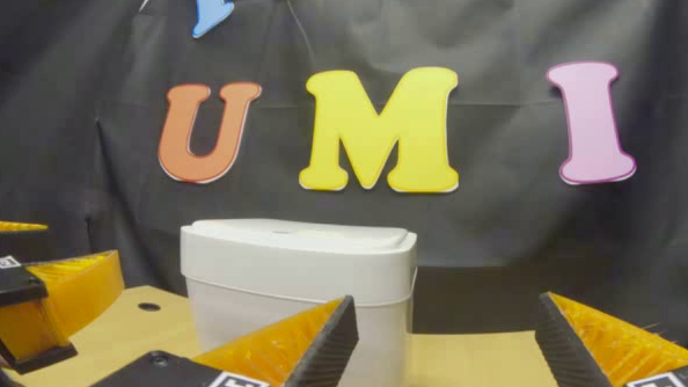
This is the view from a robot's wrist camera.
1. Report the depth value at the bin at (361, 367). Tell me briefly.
Its depth is about 269 mm.
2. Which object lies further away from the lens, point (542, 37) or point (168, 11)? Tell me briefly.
Point (168, 11) is the farther one.
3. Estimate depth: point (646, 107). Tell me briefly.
Maybe 548 mm.
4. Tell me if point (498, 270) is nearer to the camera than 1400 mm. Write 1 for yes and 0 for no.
1
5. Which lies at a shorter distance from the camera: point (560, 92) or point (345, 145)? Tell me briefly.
The closer one is point (560, 92).
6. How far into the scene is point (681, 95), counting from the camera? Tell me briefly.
506 mm, roughly.
